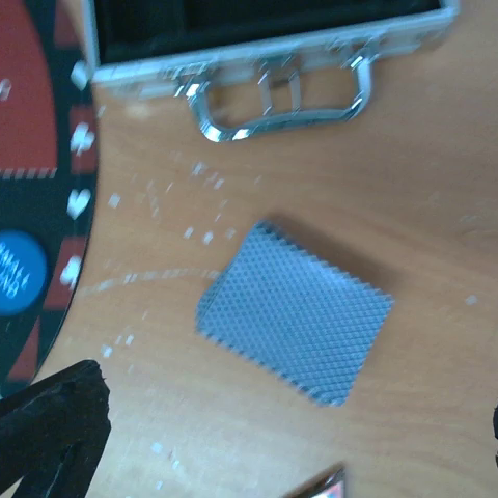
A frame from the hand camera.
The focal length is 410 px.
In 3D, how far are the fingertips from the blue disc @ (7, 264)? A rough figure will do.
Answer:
~9 in
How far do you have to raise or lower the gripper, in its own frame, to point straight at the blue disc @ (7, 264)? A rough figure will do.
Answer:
down: 2 in
